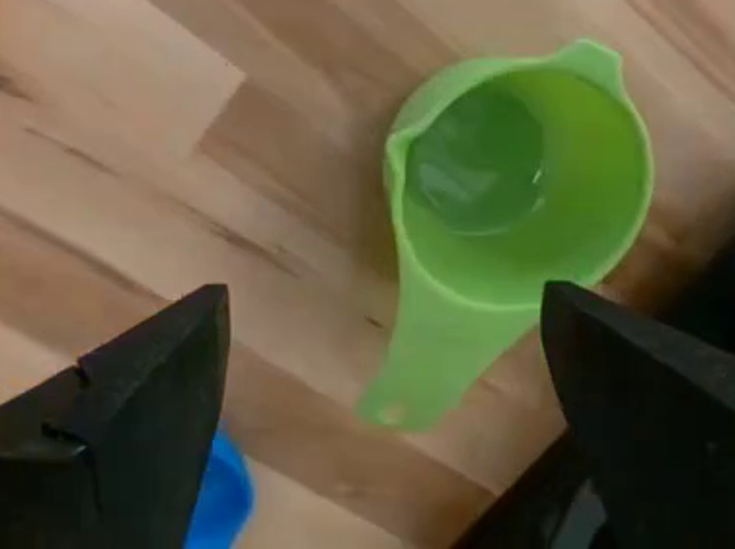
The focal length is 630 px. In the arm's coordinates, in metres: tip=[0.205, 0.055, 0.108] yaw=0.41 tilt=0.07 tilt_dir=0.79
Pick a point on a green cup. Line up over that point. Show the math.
Green cup: pixel (517, 189)
Where the gripper would land: (342, 137)
Error right in the picture ~ 0.067 m
Error up in the picture ~ -0.021 m
Picture right, in the arm's axes = (cos(yaw), sin(yaw)) = (cos(0.41), sin(0.41)) = (0.917, 0.399)
Picture up, in the arm's axes = (-sin(yaw), cos(yaw)) = (-0.399, 0.917)
Move = error right * picture right + error up * picture up = 0.067 * (0.917, 0.399) + (-0.021) * (-0.399, 0.917) = (0.070, 0.007) m
Target = tip + move = (0.205, 0.055) + (0.070, 0.007) = (0.275, 0.062) m
Distance to move = sqrt(0.070**2 + 0.007**2) = 0.070 m
Lined up already (within 0.02 m)? 0.070 >= 0.02, so no
